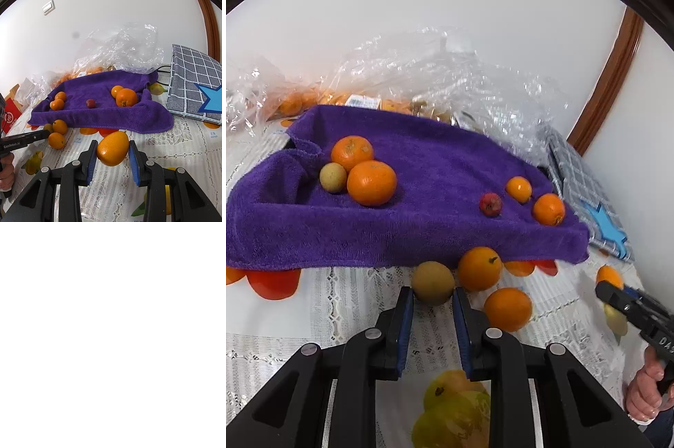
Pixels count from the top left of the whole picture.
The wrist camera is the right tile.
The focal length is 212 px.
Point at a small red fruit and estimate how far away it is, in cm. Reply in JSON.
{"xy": [491, 204], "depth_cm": 20.2}
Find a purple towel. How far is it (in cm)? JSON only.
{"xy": [422, 214], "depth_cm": 13.0}
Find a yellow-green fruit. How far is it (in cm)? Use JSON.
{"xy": [333, 177], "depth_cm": 14.9}
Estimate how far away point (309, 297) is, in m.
0.108
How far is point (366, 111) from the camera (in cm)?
23.4
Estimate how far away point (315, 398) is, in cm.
4.8
